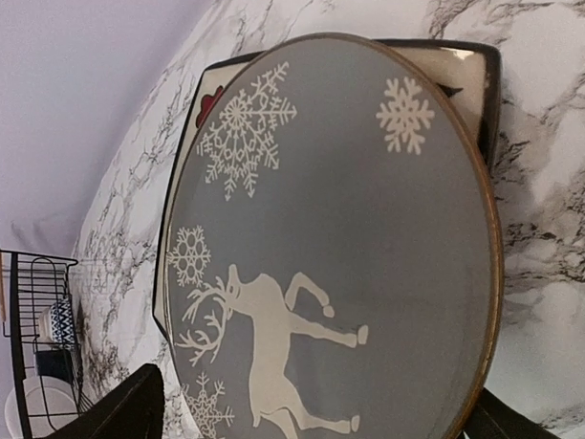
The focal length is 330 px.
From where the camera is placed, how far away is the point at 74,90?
1.135ft

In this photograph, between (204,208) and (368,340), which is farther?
(204,208)

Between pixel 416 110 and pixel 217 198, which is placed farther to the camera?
pixel 217 198

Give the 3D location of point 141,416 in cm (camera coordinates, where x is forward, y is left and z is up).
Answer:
(7.7, 4.4, -5.8)

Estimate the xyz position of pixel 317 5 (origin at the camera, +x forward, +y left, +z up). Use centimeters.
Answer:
(18.2, -1.7, 13.8)

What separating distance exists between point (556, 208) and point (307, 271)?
10.2 centimetres

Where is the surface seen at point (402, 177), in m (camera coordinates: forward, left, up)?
(0.101, -0.035, 0.013)

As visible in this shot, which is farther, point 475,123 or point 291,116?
point 291,116

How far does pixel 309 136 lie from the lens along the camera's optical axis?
13.7 cm

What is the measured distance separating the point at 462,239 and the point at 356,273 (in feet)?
0.143

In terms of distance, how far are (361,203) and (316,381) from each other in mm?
74

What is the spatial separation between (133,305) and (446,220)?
359 mm

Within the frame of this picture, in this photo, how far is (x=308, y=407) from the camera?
0.125m

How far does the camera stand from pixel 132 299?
0.349 m

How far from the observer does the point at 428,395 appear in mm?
83

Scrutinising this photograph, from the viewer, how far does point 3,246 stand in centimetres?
59.5

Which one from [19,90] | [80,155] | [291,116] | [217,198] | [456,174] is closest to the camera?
[456,174]

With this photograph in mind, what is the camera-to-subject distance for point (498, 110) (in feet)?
0.303

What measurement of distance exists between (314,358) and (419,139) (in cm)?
9.3

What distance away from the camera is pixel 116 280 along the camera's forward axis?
0.399 m

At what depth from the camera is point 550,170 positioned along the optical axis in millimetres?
95

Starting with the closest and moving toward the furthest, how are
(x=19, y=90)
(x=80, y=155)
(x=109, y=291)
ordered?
(x=19, y=90)
(x=109, y=291)
(x=80, y=155)

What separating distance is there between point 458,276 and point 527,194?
2.05 inches
